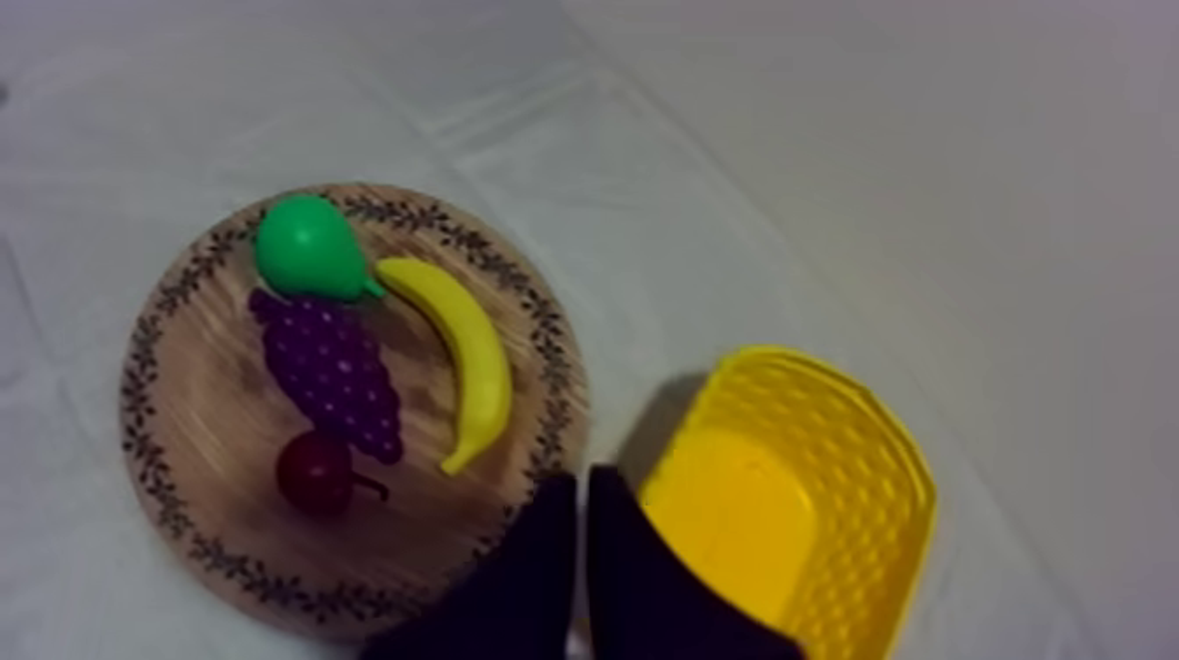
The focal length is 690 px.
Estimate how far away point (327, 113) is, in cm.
48.8
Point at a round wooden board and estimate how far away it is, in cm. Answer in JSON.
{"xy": [334, 578], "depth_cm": 35.0}
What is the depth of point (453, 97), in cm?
53.4
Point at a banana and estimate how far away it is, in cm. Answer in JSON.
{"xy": [414, 278], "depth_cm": 42.4}
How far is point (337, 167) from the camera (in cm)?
47.1
